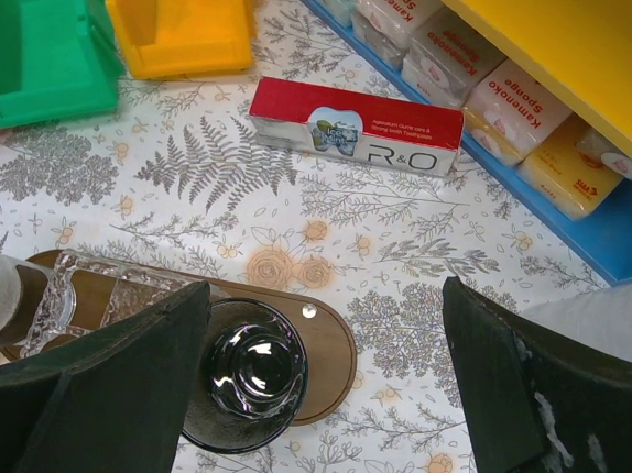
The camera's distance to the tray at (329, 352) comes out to 342 millimeters.
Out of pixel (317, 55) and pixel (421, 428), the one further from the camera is pixel (317, 55).
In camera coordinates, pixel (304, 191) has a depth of 408 millimeters.
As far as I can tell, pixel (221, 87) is 444 millimeters from the camera.
